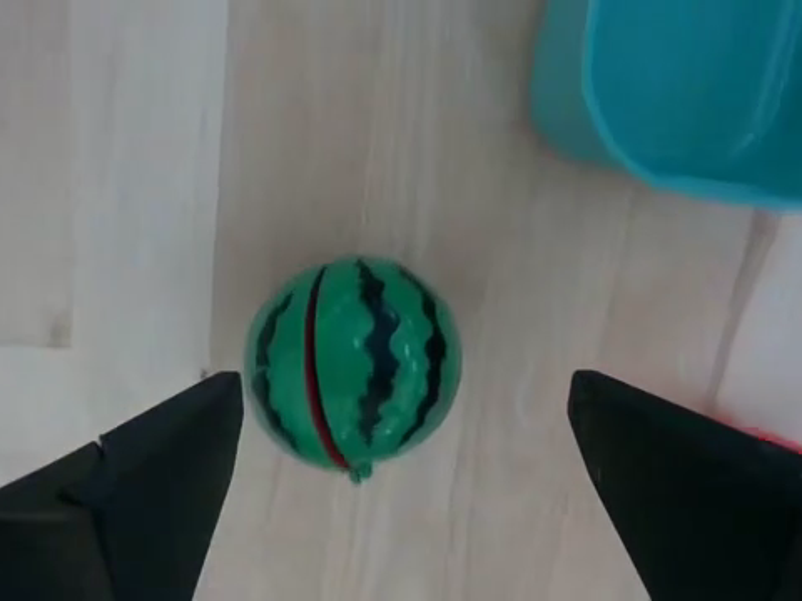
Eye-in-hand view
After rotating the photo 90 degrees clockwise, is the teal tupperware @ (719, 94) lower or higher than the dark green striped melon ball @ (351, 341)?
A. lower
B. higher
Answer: A
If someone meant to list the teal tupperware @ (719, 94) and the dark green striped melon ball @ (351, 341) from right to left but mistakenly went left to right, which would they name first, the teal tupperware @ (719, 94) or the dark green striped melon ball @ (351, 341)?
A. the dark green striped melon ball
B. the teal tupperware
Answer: A
